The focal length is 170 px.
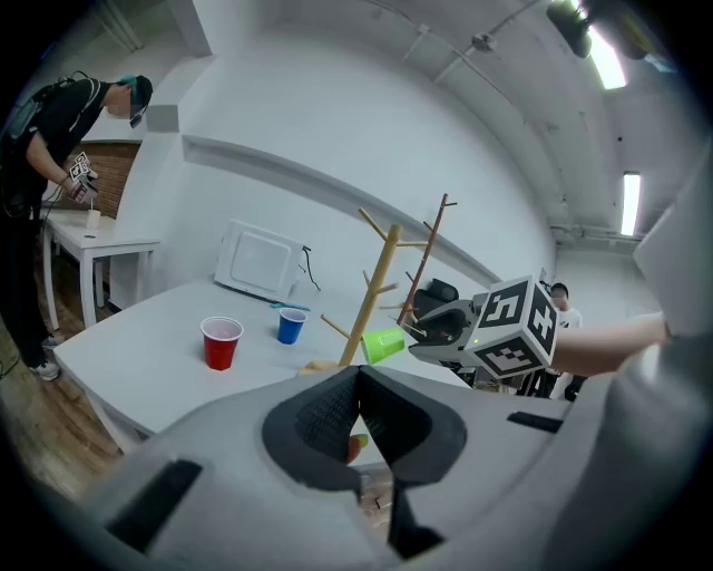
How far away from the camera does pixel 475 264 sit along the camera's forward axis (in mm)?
1587

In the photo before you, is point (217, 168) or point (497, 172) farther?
point (497, 172)

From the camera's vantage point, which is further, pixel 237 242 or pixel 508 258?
pixel 508 258

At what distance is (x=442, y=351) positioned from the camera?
20.0cm

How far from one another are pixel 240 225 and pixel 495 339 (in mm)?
712

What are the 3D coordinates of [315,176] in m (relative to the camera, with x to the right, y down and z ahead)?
(-0.280, -0.735, 1.035)

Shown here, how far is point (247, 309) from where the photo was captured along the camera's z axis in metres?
0.487

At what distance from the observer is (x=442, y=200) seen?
1.084 metres

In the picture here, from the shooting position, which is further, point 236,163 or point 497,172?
point 497,172

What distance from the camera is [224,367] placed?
23.6 centimetres

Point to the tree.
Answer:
(378, 293)

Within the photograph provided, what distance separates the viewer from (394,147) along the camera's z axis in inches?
41.31

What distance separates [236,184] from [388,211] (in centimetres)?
113.2

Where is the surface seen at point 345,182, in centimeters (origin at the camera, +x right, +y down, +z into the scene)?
(-6.9, -66.5, 101.4)

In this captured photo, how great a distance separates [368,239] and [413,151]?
81.3 centimetres

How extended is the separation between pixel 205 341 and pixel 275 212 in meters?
1.065

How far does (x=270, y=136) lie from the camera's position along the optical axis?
0.813 meters

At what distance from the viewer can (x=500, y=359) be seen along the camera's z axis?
0.125 m
